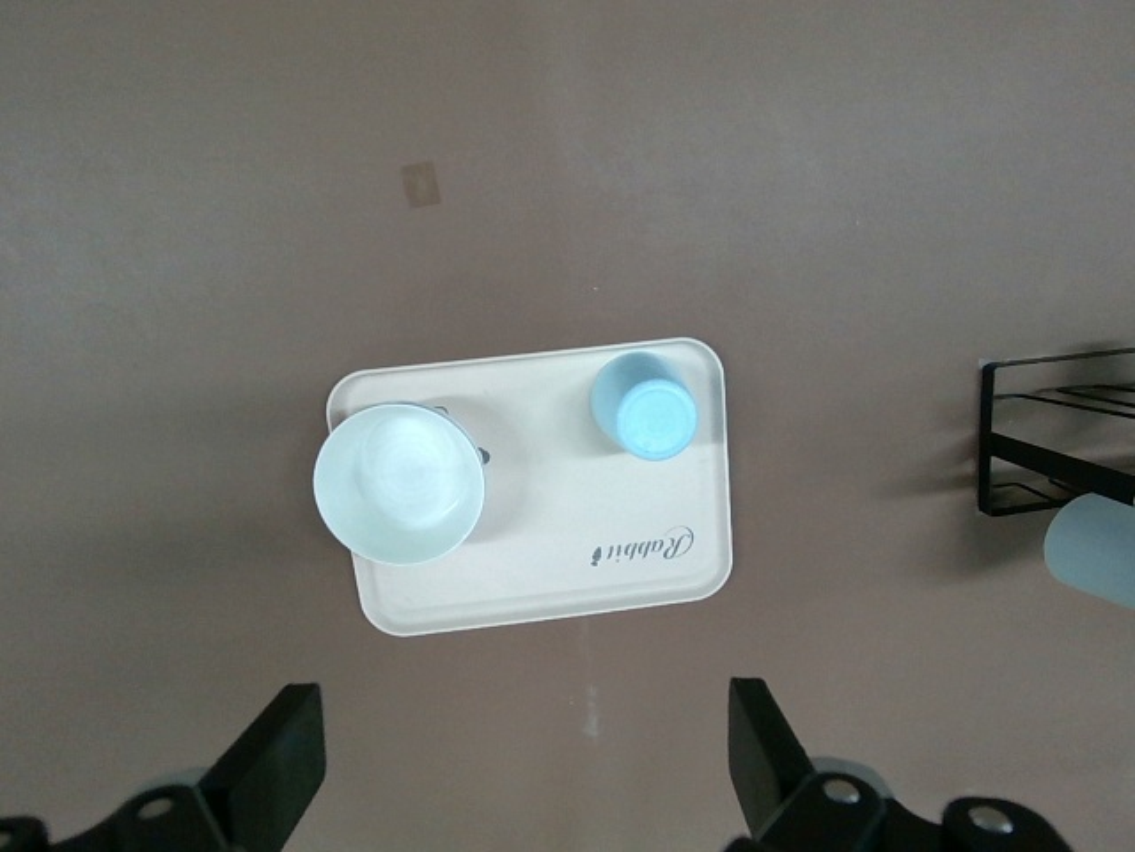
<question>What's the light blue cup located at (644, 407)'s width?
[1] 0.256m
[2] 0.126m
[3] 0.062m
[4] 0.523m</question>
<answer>[3]</answer>
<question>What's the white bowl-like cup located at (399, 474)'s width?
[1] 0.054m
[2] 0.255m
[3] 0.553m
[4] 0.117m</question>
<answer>[4]</answer>
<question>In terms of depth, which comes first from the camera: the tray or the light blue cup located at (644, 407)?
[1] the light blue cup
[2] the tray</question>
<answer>[1]</answer>
